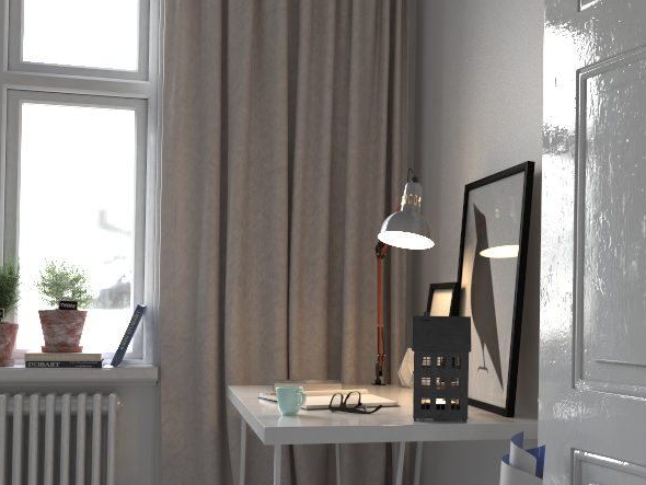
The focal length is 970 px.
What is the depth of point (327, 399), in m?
2.587
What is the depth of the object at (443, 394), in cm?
237.9
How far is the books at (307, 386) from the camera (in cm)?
300.5
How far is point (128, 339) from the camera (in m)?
3.231
